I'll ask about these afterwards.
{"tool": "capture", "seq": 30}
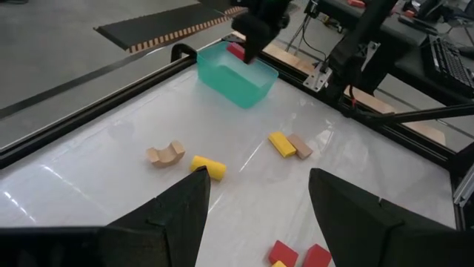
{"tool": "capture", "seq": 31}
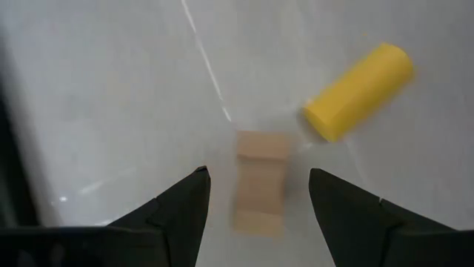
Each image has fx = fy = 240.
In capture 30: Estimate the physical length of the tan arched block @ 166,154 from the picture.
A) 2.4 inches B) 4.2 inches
A
